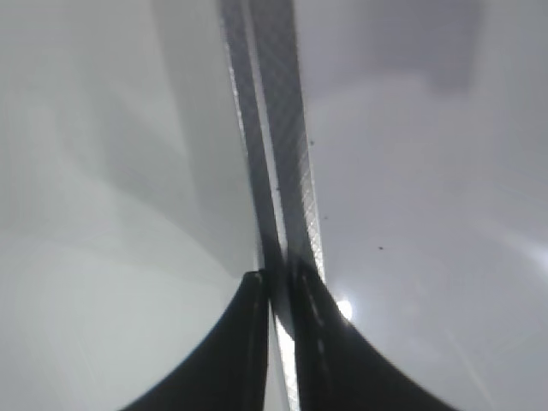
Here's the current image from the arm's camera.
The distance from the camera to point x=16, y=259 is 15cm.
The depth of point x=458, y=282 minus the depth of point x=369, y=41 comes out to 4cm.
In this photo, of point x=134, y=309 and point x=543, y=34, the one closer to the camera is point x=543, y=34.
